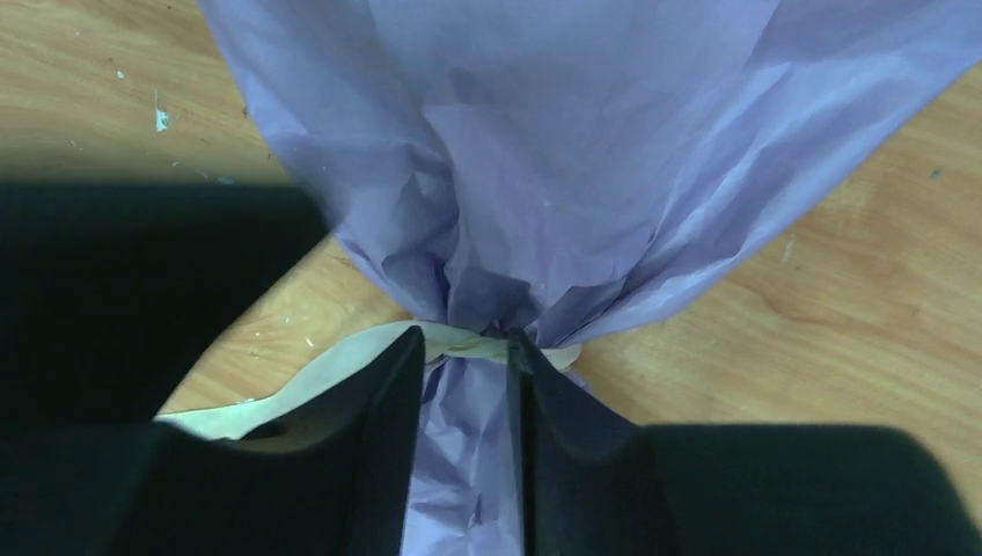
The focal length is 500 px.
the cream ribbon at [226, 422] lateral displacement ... left 4.3 inches
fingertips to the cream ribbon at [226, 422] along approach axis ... 0.4 inches
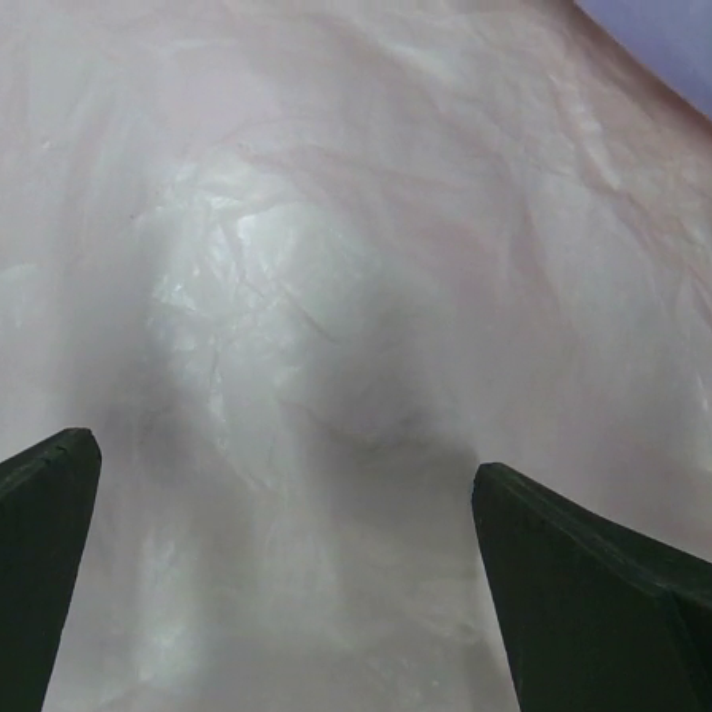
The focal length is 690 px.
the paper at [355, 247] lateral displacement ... right 0.8 inches
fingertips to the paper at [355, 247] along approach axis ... 2.4 inches
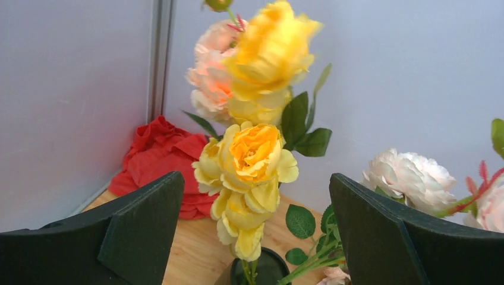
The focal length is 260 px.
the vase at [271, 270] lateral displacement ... right 0.7 inches
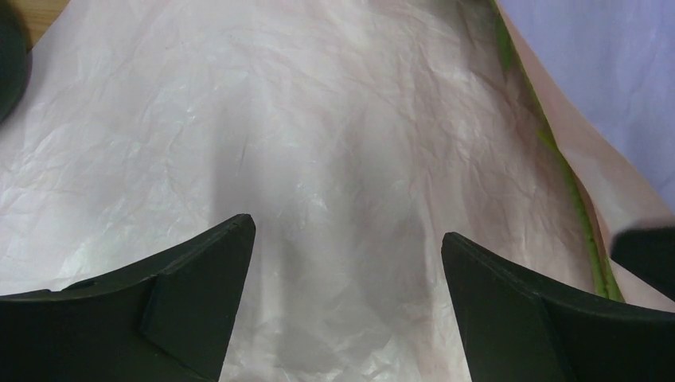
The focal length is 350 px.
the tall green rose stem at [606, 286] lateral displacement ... right 5.6 inches
